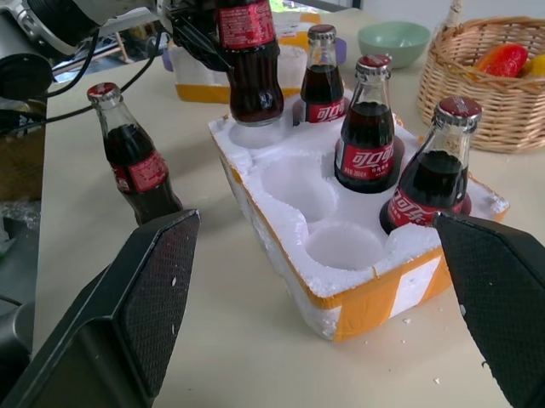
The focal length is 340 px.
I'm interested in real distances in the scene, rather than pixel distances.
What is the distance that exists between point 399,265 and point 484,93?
0.953ft

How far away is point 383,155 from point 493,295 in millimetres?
237

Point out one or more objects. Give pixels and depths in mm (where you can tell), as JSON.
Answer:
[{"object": "green bowl", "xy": [394, 41]}, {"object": "taped box", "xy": [197, 78], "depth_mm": 564}]

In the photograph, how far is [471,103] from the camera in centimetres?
21.3

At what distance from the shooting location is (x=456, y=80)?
41.2cm

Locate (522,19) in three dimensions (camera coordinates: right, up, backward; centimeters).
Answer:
(38.1, 28.0, -50.7)

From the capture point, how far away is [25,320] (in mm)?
444

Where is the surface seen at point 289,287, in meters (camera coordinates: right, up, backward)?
(0.017, -0.076, -0.302)

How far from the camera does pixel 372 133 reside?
0.28 metres

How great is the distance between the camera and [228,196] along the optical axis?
42.9cm

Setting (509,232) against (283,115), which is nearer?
(509,232)

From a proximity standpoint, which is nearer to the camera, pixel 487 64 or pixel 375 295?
pixel 375 295

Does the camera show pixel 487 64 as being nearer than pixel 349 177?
No

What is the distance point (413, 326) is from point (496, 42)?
1.643 ft

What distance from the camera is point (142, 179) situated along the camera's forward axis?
33.3cm

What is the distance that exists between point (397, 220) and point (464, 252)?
0.19 m

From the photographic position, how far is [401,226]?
26.3 centimetres

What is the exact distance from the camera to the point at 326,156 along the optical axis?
32.7 cm
